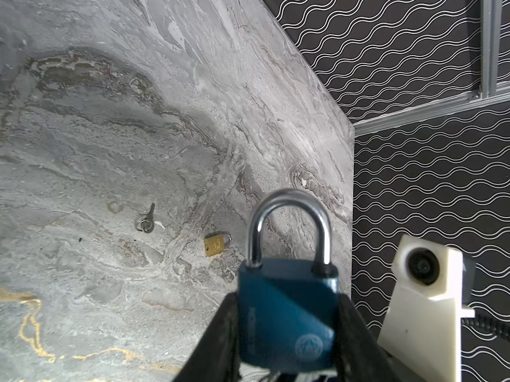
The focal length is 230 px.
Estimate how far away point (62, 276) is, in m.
0.210
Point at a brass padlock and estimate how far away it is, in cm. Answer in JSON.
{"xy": [215, 243], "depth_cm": 32.7}
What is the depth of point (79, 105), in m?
0.234
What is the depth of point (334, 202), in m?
0.660
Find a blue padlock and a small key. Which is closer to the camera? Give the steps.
Blue padlock: at (286, 290), depth ≈ 8.1 cm
Small key: at (146, 225), depth ≈ 26.5 cm
Depths: 8.1 < 26.5
Closer: blue padlock
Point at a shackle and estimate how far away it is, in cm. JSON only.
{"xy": [289, 196], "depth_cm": 8.2}
